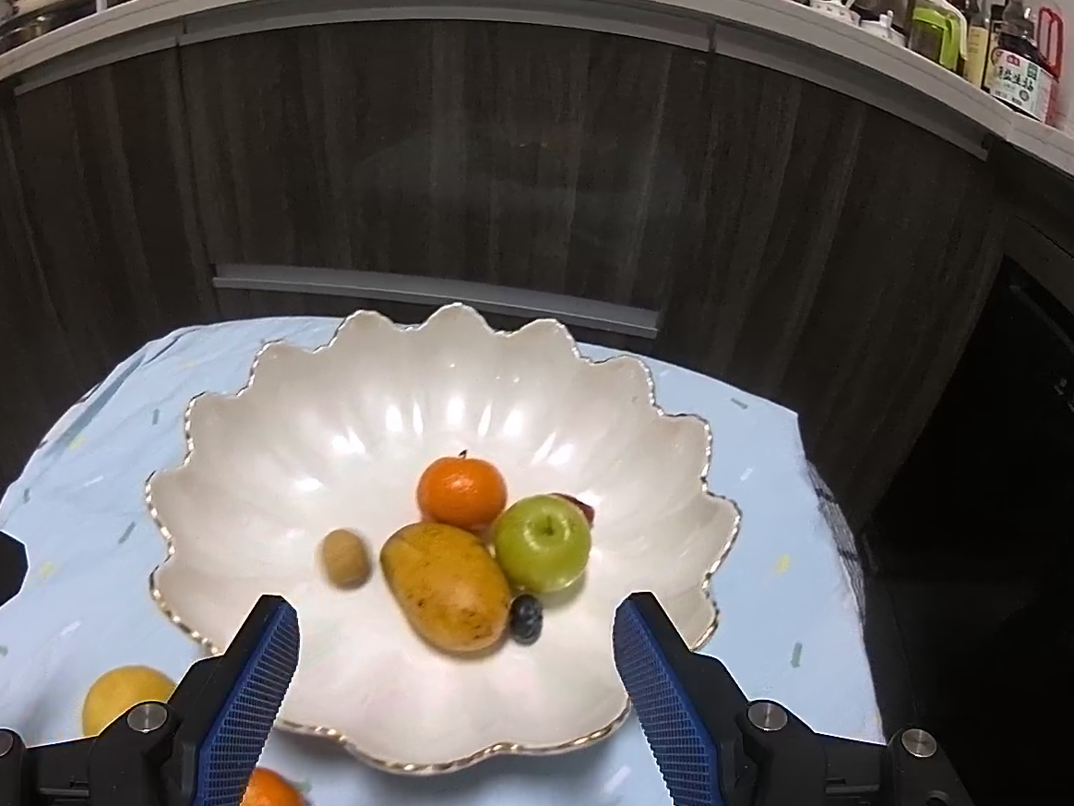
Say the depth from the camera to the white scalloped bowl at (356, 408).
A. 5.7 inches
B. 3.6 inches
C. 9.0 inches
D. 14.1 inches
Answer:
D.
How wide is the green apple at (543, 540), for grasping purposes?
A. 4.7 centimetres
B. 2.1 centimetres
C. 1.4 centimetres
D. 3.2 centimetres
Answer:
A.
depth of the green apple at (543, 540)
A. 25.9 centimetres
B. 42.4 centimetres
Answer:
A.
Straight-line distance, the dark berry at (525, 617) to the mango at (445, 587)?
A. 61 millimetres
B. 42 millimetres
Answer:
B.
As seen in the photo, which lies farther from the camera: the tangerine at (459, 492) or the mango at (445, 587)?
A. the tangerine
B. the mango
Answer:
A.
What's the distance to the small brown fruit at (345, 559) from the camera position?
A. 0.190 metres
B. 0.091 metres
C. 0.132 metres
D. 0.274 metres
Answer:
D.
